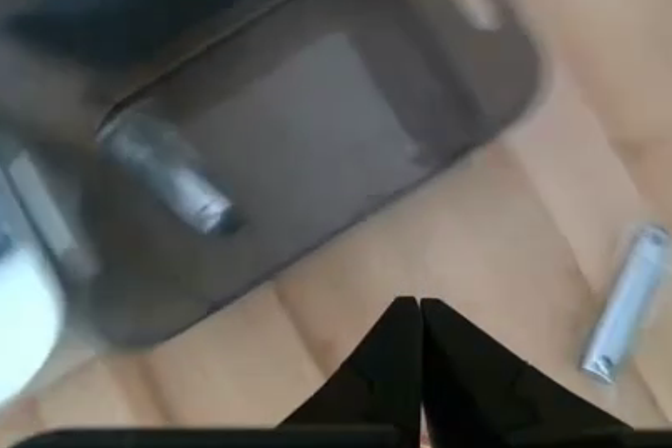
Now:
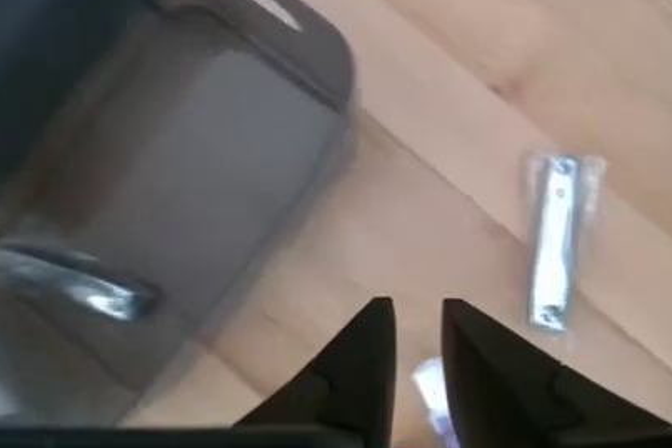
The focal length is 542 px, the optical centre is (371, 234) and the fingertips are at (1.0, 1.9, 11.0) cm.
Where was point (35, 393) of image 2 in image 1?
[113, 267]
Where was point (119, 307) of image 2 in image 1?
[208, 214]
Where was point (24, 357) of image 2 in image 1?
[103, 227]
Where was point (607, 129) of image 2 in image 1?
out of view
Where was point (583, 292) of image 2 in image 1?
[634, 358]
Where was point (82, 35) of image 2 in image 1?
out of view
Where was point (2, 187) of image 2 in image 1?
[132, 64]
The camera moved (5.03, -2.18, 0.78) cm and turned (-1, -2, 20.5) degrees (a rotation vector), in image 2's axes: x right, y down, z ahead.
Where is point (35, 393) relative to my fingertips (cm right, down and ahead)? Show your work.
Match in image 1: (113, 267)
Lens distortion: small
Corrected for the turn = (113, 267) rotated by (1, 2, -20.5) degrees = (162, 341)
Shift in x = 162 − 35 = 127 px
Pixels from centre = 162 − 371 = -209 px
Depth = (focal length × move right − pixels from centre × move ahead) / shift = (542 × 5.03 − (-209) × 0.78) / 127 = (2726.26 − (-163.02)) / 127 = 2889.28 / 127 = 22.8 cm
Right of the camera ≈ -14.3 cm
Down from the camera ≈ 6.8 cm
From the fingertips = (right, down, depth) − fingertips = (-14.3, 6.8, 22.8) − (1.0, 1.9, 11.0) = (-15.3, 4.9, 11.8) cm
Between the fingers? no
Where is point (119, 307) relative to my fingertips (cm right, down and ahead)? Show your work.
Match in image 1: (208, 214)
Lens distortion: small
Corrected for the turn = (208, 214) rotated by (1, 2, -20.5) degrees = (230, 259)
Shift in x = 230 − 119 = 111 px
Pixels from centre = 230 − 371 = -141 px
Depth = (focal length × move right − pixels from centre × move ahead) / shift = (542 × 5.03 − (-141) × 0.78) / 111 = (2726.26 − (-109.98)) / 111 = 2836.24 / 111 = 25.6 cm
Right of the camera = (x − centre x) × depth / focal length = (119 − 371) × 25.6 / 542 = -11.9 cm
Down from the camera = (y − centre y) × depth / focal length = (307 − 234) × 25.6 / 542 = 3.4 cm
From the fingertips = (right, down, depth) − fingertips = (-11.9, 3.4, 25.6) − (1.0, 1.9, 11.0) = (-12.9, 1.5, 14.6) cm
Between the fingers? no
